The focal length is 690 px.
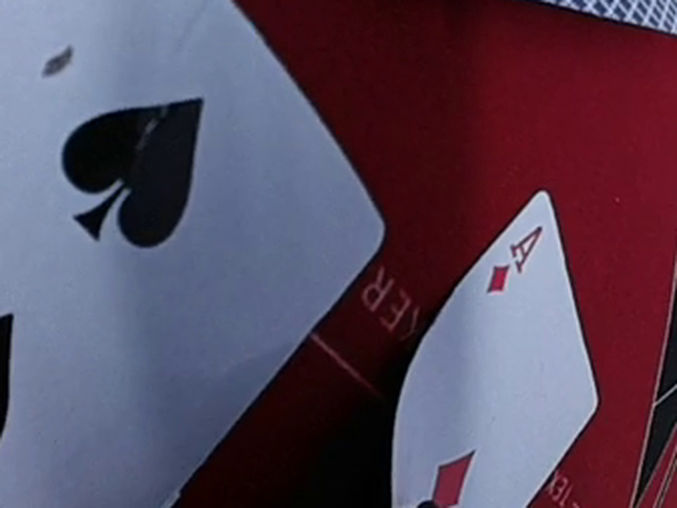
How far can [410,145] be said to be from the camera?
8.7 centimetres

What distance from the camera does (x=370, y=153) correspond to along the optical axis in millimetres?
83

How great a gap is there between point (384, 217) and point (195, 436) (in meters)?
0.036

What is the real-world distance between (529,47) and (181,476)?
79 mm

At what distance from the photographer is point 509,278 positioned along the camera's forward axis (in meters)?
0.109

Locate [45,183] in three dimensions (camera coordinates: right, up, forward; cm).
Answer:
(-2.6, 0.6, 5.7)

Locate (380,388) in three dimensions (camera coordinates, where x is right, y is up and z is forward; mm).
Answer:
(6, -19, 94)

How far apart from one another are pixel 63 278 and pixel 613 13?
8.7 cm

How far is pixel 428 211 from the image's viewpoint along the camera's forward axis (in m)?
0.093

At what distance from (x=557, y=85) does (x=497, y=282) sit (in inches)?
1.35

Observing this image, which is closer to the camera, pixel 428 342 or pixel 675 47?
pixel 428 342

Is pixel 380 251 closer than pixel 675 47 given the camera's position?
Yes

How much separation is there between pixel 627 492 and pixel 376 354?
0.126 meters

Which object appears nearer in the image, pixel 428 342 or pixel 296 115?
pixel 296 115

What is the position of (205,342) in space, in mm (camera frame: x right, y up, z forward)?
(-14, -9, 72)

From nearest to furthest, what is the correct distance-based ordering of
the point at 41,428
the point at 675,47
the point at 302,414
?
the point at 41,428 → the point at 302,414 → the point at 675,47

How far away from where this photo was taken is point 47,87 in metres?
0.055

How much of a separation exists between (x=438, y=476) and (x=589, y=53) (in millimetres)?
78

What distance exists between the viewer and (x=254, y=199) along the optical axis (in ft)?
0.233

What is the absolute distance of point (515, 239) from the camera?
10.8 centimetres

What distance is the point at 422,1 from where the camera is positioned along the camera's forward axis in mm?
83

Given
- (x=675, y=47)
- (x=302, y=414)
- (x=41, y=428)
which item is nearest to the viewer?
(x=41, y=428)

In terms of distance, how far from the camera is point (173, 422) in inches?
2.80
